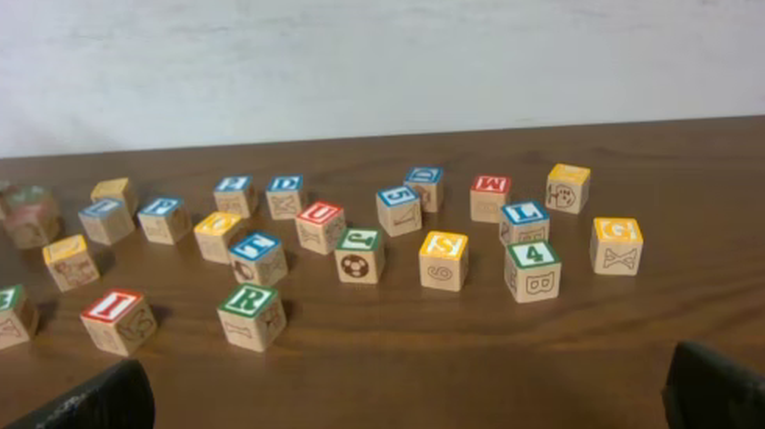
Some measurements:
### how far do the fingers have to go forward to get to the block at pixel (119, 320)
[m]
Measured along the approach axis, the fingertips are short of the block at pixel (119, 320) by 0.196 m.

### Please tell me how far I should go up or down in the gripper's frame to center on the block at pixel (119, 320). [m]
The TCP, moving up or down in the gripper frame to center on the block at pixel (119, 320), needs to go 0.128 m down.

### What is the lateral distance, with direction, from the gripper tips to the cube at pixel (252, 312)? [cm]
The lateral shift required before the jaws line up with the cube at pixel (252, 312) is 9.3 cm left.

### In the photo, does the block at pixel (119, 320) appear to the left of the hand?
Yes

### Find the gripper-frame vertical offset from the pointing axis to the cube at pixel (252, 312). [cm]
The TCP, moving up or down in the gripper's frame to center on the cube at pixel (252, 312), needs to go 11.8 cm down.

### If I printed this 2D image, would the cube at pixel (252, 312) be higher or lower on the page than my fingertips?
The cube at pixel (252, 312) is higher in the 2D image.

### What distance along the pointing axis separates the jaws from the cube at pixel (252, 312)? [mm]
In the pointing direction, the distance still to close between the jaws and the cube at pixel (252, 312) is 193 mm.

